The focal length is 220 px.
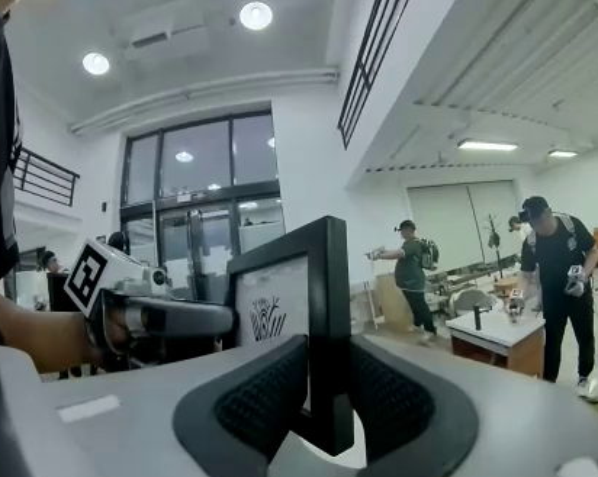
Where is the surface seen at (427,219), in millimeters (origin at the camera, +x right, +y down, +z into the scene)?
(2661, -374, 4076)

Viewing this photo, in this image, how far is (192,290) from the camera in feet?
13.264

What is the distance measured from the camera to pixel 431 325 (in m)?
2.609

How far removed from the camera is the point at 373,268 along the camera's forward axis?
3.793m

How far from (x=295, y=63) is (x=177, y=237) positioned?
423.1 centimetres

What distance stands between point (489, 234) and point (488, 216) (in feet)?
1.384

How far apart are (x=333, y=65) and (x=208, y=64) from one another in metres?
2.589

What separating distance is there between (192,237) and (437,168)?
5.275 meters

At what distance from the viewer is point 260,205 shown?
13.886ft

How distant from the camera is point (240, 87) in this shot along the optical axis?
3.907m

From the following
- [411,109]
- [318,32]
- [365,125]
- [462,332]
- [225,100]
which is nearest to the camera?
[462,332]

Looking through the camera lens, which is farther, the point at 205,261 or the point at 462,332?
the point at 205,261

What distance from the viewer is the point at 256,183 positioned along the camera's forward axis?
165.73 inches

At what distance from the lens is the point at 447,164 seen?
151.57 inches

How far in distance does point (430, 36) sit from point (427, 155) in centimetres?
282.9

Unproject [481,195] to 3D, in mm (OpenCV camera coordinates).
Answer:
(4306, -1003, 4112)

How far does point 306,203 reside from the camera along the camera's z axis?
12.842 ft

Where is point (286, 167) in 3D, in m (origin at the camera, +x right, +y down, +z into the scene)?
(-0.247, -1.329, 3.994)

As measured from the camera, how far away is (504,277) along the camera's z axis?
3.490m

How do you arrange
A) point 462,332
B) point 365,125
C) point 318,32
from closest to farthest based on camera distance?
point 462,332 < point 365,125 < point 318,32

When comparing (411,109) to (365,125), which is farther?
(365,125)

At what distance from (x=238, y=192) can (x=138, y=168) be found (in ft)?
8.532
